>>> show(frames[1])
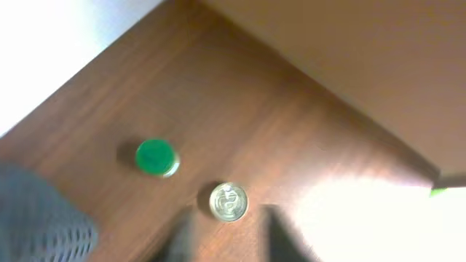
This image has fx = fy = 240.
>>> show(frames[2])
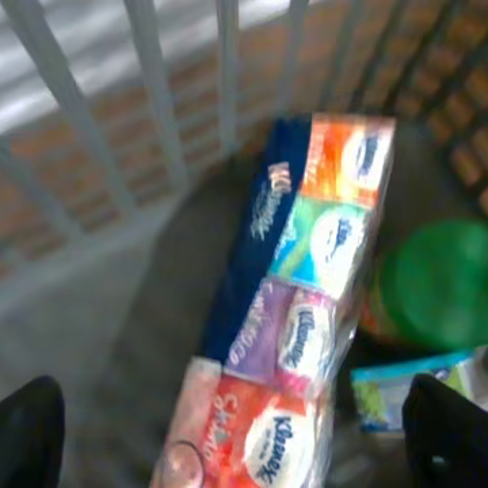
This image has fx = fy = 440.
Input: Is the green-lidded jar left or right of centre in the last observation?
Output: Right.
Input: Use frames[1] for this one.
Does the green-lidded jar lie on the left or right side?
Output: Left.
